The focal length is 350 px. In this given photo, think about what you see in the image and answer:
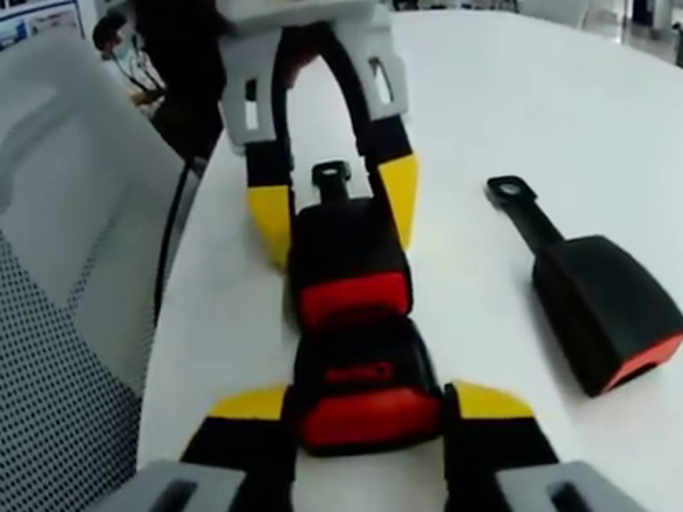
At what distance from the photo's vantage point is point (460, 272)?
0.169 meters

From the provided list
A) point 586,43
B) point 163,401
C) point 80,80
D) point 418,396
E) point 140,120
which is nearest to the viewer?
point 418,396

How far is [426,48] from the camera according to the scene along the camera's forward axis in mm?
569

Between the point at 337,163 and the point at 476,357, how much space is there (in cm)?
17.5

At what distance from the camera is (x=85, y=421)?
12.1 cm

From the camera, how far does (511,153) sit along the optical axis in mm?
248

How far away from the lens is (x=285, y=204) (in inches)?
6.62

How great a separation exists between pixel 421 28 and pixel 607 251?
896mm

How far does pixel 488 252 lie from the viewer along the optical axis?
0.176 m

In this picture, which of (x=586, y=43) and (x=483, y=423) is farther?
(x=586, y=43)

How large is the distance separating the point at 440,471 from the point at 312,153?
25.1 cm

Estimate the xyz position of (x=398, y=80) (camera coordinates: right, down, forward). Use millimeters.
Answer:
(28, -88, 159)

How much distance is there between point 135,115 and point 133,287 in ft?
0.491

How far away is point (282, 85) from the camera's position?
0.170m

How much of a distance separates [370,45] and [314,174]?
0.115m

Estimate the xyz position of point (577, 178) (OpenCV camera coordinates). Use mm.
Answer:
(176, -56, 214)

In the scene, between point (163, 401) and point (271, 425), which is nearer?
point (271, 425)

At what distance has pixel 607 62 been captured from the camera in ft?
1.607

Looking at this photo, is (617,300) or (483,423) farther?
(617,300)

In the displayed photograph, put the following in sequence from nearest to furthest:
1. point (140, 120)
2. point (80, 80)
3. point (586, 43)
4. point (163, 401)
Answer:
point (163, 401) → point (80, 80) → point (140, 120) → point (586, 43)

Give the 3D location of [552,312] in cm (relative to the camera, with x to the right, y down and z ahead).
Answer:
(9.0, 2.6, 13.0)

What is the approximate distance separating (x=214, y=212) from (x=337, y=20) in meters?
0.156

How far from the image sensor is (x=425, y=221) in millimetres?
201
